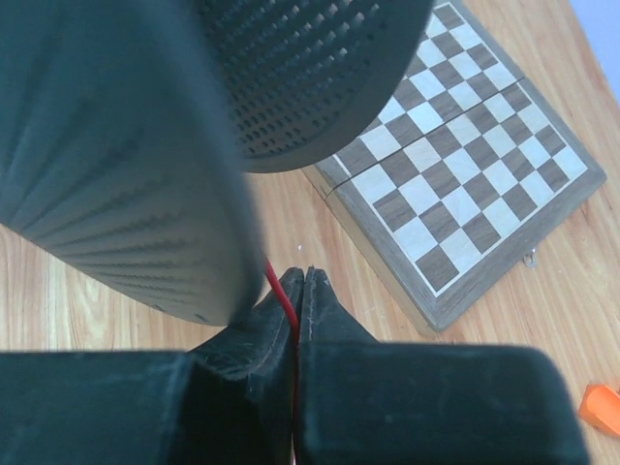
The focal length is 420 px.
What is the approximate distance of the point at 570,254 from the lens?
42.1 cm

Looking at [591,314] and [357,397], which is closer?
[357,397]

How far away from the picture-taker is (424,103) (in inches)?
15.90

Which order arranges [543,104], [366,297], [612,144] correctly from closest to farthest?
[366,297] → [543,104] → [612,144]

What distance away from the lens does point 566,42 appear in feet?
1.79

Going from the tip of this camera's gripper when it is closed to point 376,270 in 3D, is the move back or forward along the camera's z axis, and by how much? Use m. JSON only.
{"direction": "forward", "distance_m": 0.203}

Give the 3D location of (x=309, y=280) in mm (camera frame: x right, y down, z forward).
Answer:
(0, 15, 129)

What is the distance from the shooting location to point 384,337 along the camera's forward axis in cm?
33.8

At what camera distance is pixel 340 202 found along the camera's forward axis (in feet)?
1.13

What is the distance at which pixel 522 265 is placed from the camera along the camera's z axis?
1.310ft

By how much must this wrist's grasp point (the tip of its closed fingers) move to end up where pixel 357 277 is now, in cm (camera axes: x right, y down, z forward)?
(4.3, 2.1, 20.1)

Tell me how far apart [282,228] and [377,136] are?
0.12 meters

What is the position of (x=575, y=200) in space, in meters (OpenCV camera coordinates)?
(0.272, -0.033, 0.416)

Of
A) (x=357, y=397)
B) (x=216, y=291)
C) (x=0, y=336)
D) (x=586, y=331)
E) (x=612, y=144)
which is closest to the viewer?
(x=357, y=397)

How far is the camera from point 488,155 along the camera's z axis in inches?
15.89

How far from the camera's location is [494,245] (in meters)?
0.37

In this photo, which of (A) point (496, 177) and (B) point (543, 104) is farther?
(B) point (543, 104)

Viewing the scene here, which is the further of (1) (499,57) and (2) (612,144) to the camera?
(2) (612,144)

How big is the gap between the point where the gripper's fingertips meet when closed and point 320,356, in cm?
11.6

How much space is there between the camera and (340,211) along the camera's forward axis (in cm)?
35.3

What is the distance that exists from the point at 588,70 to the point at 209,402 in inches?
26.19

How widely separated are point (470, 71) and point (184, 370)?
47.7 centimetres

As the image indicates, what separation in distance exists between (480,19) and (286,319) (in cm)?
50.2

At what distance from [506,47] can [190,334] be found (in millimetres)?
492

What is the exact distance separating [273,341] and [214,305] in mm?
28

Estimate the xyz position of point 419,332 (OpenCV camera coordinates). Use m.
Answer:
(0.091, 0.083, 0.344)

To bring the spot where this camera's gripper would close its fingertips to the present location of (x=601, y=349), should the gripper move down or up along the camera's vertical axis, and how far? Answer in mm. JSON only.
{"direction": "down", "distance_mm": 95}
